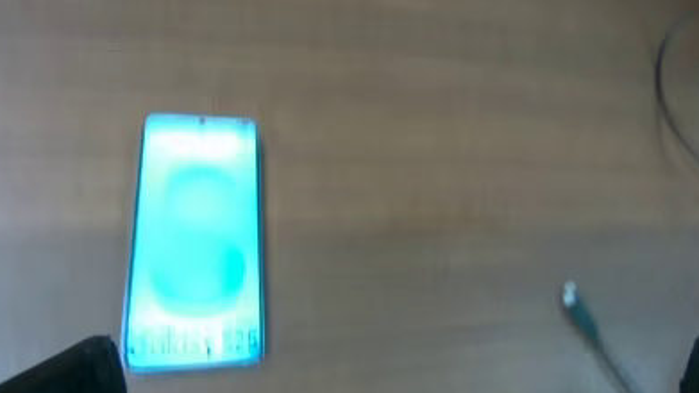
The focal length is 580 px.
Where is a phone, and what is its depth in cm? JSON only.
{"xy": [195, 293], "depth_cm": 31.5}
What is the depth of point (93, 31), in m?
0.38
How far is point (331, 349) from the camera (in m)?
0.33
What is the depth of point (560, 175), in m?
0.46
